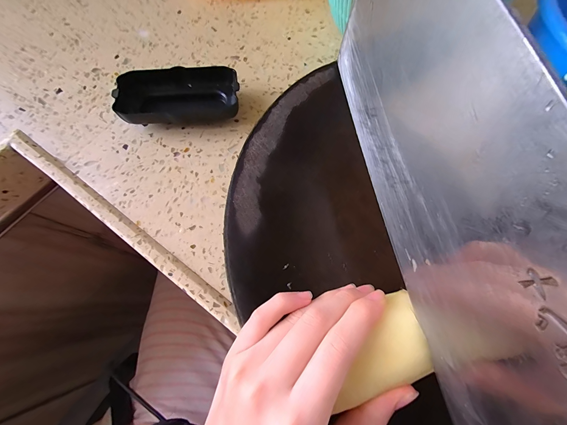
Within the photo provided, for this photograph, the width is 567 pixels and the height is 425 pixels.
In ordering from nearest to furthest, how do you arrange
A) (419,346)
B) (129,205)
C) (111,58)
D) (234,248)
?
(419,346) → (234,248) → (129,205) → (111,58)

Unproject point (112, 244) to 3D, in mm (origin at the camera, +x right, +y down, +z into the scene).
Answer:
(-319, 60, 479)

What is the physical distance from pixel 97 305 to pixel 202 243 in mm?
500

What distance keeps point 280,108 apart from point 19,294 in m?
0.47

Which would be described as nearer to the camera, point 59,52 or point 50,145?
point 50,145

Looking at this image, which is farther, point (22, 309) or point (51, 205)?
point (22, 309)

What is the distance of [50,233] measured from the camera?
35.7cm

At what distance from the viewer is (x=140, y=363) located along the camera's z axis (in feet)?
1.45

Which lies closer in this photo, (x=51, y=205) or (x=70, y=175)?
(x=70, y=175)

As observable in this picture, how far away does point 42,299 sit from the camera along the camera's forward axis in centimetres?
42.3

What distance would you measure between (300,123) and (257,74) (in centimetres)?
11.5

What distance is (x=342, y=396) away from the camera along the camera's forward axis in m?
0.12

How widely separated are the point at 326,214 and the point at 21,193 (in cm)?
32.7

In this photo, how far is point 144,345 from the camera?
45.4cm

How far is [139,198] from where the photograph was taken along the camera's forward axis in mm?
232

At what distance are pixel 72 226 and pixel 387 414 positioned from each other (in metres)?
0.45

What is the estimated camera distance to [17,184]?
10.36 inches

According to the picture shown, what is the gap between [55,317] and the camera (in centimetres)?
47.1

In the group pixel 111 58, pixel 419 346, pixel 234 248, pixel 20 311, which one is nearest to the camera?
pixel 419 346

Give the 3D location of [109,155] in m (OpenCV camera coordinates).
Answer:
(-0.165, -0.054, 0.244)

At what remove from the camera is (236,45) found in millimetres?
293

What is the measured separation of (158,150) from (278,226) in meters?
0.15

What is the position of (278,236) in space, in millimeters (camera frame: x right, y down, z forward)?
(-3, 17, 175)
